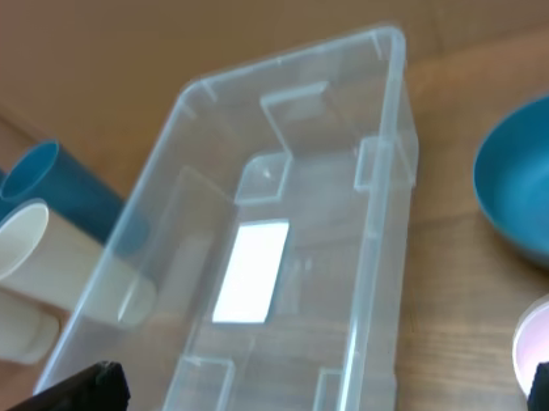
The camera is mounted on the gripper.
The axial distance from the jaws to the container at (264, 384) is 24 cm.
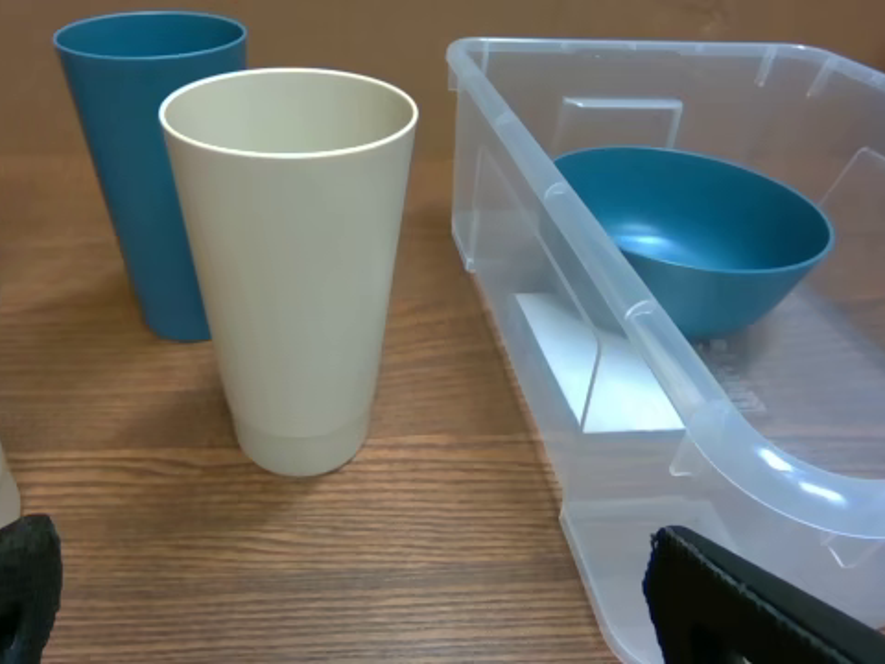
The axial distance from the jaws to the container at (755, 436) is 5 cm.
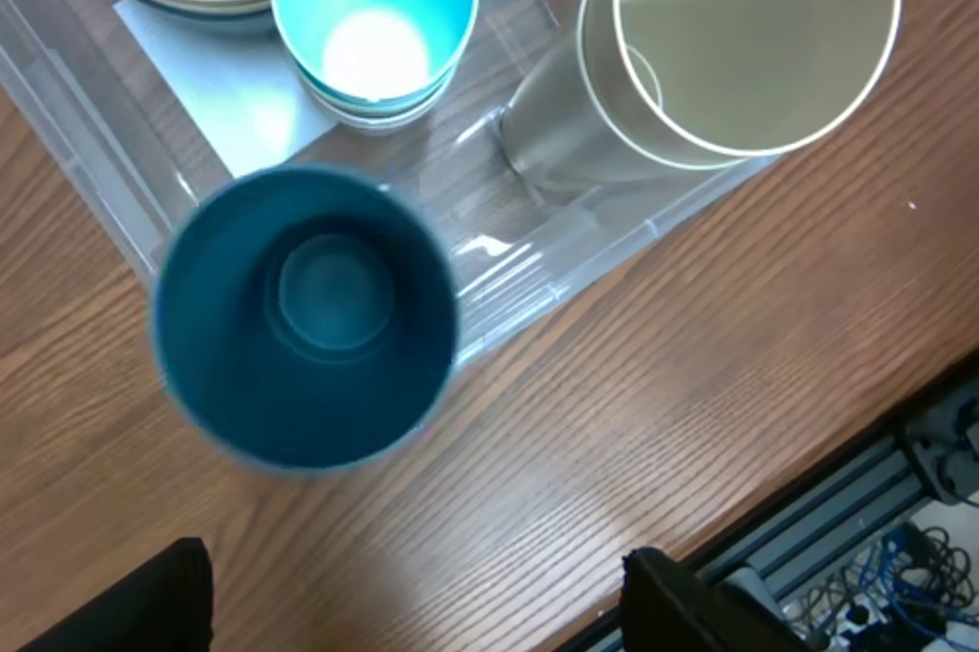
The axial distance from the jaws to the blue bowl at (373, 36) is 24 cm.
